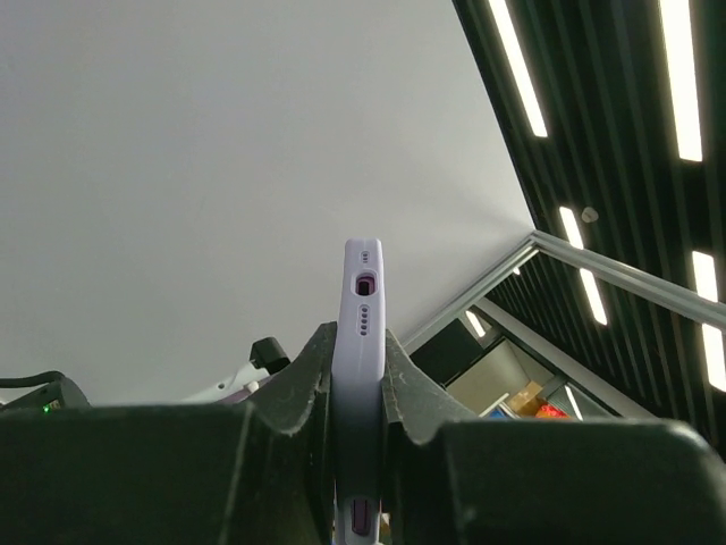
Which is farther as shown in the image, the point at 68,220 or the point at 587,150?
the point at 587,150

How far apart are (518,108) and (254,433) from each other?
297.0cm

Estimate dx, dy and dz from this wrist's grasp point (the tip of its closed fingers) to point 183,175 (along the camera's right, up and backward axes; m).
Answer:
(-0.280, 0.176, -0.534)

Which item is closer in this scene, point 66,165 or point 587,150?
point 66,165

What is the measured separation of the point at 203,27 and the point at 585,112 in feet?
7.11

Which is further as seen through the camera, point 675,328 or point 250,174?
point 675,328

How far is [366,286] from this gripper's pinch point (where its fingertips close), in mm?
27

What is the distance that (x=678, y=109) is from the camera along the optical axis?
1741 millimetres

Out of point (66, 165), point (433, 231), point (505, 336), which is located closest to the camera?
point (66, 165)

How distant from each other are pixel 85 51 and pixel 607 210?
8.834ft

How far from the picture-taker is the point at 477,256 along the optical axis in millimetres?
969

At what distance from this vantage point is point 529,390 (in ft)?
14.01

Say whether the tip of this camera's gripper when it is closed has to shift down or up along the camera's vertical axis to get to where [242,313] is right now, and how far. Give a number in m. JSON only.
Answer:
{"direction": "down", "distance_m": 0.050}

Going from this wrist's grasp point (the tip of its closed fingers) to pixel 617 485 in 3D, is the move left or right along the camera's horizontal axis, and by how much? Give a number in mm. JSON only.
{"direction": "right", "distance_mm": 20}

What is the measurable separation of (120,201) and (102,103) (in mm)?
139

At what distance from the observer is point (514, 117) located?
9.022 ft

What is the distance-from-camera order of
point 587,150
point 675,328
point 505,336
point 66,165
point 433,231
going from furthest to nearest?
point 505,336 → point 675,328 → point 587,150 → point 433,231 → point 66,165

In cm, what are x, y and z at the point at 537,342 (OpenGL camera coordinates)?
(184.1, -70.1, -470.8)

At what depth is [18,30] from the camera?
0.55 m

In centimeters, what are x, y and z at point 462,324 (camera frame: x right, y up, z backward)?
(23.9, -11.6, -108.3)

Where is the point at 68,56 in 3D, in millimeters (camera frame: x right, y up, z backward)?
(-390, 290, -576)

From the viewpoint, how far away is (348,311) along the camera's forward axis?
115 millimetres

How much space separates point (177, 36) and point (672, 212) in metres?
2.38

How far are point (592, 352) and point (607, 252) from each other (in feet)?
5.33

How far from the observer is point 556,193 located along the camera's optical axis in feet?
9.48

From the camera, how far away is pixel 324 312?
88.4 centimetres

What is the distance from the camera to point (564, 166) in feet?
8.67
